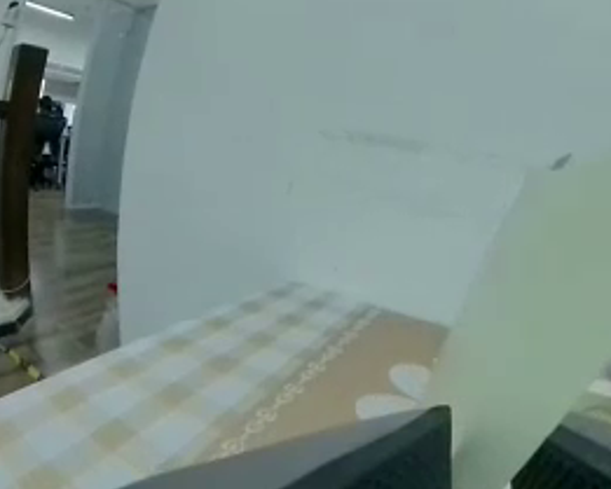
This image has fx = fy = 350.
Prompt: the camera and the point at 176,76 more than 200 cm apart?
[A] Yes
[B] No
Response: [B]

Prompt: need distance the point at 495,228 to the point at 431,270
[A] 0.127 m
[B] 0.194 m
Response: [A]

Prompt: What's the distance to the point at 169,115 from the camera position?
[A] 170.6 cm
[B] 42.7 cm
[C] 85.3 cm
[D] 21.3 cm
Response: [C]

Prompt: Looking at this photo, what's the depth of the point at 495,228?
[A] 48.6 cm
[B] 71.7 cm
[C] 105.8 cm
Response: [A]

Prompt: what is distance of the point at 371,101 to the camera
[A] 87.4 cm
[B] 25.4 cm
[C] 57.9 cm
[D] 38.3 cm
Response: [C]

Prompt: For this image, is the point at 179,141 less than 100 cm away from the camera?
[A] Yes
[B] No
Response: [A]

